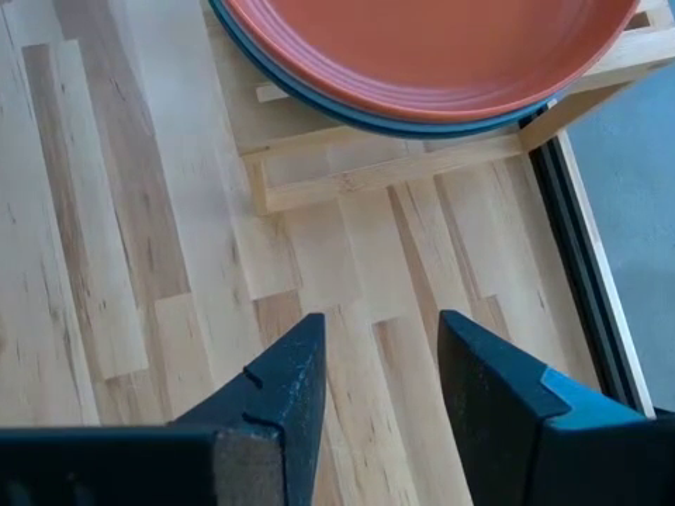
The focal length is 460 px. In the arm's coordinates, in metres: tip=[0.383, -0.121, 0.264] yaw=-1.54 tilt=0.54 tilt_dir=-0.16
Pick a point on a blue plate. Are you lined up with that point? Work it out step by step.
Blue plate: pixel (383, 125)
Going straight down, the gripper lands at: (315, 332)
Error right in the picture: about 0.013 m
Error up in the picture: about 0.082 m
Picture right, in the arm's axes = (cos(yaw), sin(yaw)) = (cos(-1.54), sin(-1.54)) = (0.031, -1.000)
Picture up, in the arm's axes = (-sin(yaw), cos(yaw)) = (1.000, 0.031)
Move = error right * picture right + error up * picture up = 0.013 * (0.031, -1.000) + 0.082 * (1.000, 0.031) = (0.082, -0.010) m
Target = tip + move = (0.383, -0.121) + (0.082, -0.010) = (0.465, -0.131) m
Distance to move = sqrt(0.082^2 + (-0.010)^2) = 0.083 m
Lined up (within 0.02 m)? 0.083 >= 0.02, so no
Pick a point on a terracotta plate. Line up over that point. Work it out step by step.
Terracotta plate: pixel (423, 61)
Going straight down, the gripper lands at: (315, 332)
Error right in the picture: about 0.033 m
Error up in the picture: about 0.115 m
Picture right, in the arm's axes = (cos(yaw), sin(yaw)) = (cos(-1.54), sin(-1.54)) = (0.031, -1.000)
Picture up, in the arm's axes = (-sin(yaw), cos(yaw)) = (1.000, 0.031)
Move = error right * picture right + error up * picture up = 0.033 * (0.031, -1.000) + 0.115 * (1.000, 0.031) = (0.116, -0.029) m
Target = tip + move = (0.383, -0.121) + (0.116, -0.029) = (0.499, -0.150) m
Distance to move = sqrt(0.116^2 + (-0.029)^2) = 0.120 m
Already lined up (within 0.02 m)? 0.120 >= 0.02, so no
